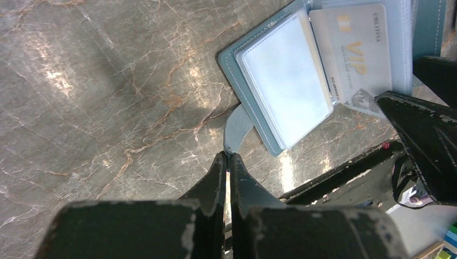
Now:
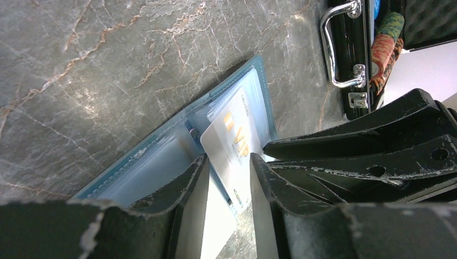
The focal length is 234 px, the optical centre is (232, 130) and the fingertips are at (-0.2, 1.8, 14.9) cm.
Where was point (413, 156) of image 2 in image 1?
out of view
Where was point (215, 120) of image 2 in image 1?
[326, 10]
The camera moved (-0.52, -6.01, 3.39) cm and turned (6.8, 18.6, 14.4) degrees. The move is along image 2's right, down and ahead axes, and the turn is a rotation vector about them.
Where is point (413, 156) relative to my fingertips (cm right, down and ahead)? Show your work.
Match in image 1: out of view, so can't triangulate
Depth ≈ 14.1 cm
Right of the camera = (x - centre x) × depth / focal length = (413 - 232) × 14.1 / 234 = 10.9 cm
Down from the camera = (y - centre y) × depth / focal length = (156 - 130) × 14.1 / 234 = 1.6 cm
From the fingertips = (right, down, depth) - fingertips = (10.9, 1.6, 14.1) - (-0.2, 1.8, 14.9) = (11.1, -0.2, -0.8) cm
Between the fingers? no
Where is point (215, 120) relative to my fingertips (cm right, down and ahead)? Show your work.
Match in image 1: (326, 10)
Lens distortion: small
Without the rotation = (326, 10) rotated by (-6.8, -18.6, -14.4) degrees = (218, 40)
Parallax in y = 40 - 120 = -80 px
Pixels from centre = 40 - 130 = -90 px
Depth = (focal length × move down - pixels from centre × move ahead) / parallax = (234 × (-6.01) - (-90) × 3.39) / (-80) = (-1406.34 - (-305.1)) / (-80) = -1101.24 / (-80) = 13.8 cm
Right of the camera = (x - centre x) × depth / focal length = (215 - 232) × 13.8 / 234 = -1.0 cm
Down from the camera = (y - centre y) × depth / focal length = (120 - 130) × 13.8 / 234 = -0.6 cm
From the fingertips = (right, down, depth) - fingertips = (-1.0, -0.6, 13.8) - (-0.2, 1.8, 14.9) = (-0.8, -2.4, -1.1) cm
Between the fingers? no
